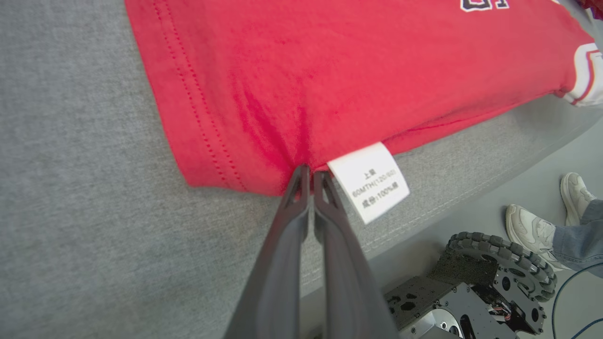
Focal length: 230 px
Does the red hem near column 272, row 182 fall at a range of less than 200 mm from the camera?
Answer: Yes.
the camera and the point at column 452, row 114 more than 200 mm apart?
Answer: No.
From the camera, how far is the point at column 189, row 229?
Answer: 97 mm.
Distance of the point at column 502, row 166 from the lens?
Answer: 201 mm.
I'm trying to figure out if the point at column 209, row 180 or the point at column 529, row 121 is closer to the camera. Which?
Answer: The point at column 209, row 180.
I'd like the distance from the camera to the point at column 77, row 324.
Answer: 81 mm.
Could you estimate how far the point at column 200, row 93 is from the camera?
Answer: 100 mm.
